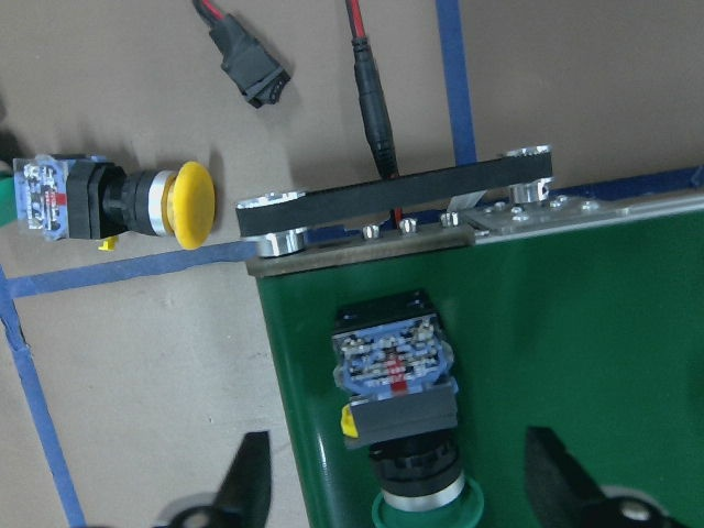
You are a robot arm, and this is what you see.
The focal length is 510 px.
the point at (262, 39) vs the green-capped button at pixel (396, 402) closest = green-capped button at pixel (396, 402)
